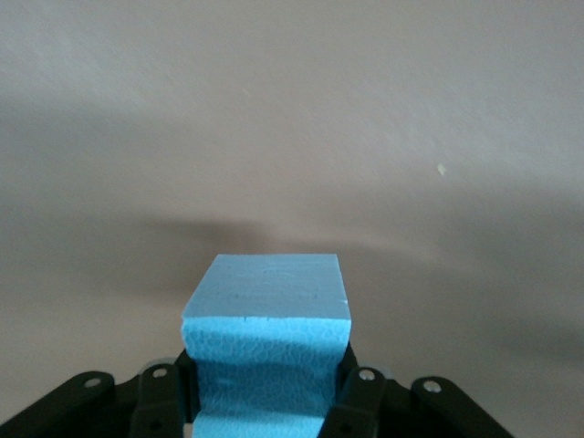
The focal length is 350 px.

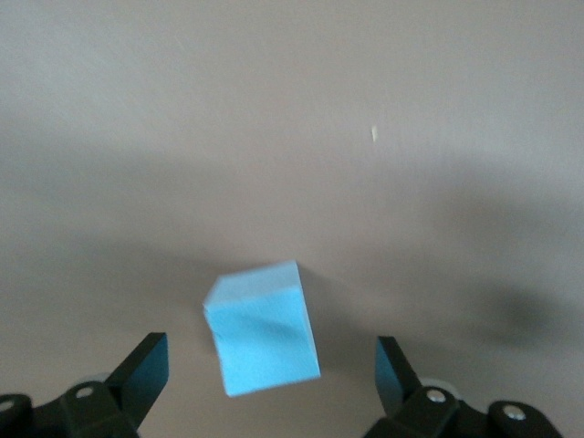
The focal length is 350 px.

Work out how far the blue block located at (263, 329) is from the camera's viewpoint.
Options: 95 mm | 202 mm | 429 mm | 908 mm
202 mm
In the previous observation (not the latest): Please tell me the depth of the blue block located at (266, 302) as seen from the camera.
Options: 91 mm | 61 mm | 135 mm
135 mm
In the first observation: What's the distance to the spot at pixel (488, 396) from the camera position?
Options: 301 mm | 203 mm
301 mm
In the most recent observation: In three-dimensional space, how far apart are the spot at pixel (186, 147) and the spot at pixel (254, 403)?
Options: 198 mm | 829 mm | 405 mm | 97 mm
198 mm
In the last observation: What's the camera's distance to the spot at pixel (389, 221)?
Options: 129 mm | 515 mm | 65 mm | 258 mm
258 mm
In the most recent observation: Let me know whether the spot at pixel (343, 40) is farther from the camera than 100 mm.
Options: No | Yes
Yes
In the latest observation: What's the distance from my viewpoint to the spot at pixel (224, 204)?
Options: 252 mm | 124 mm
252 mm
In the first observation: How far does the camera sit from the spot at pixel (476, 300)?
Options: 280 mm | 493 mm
280 mm
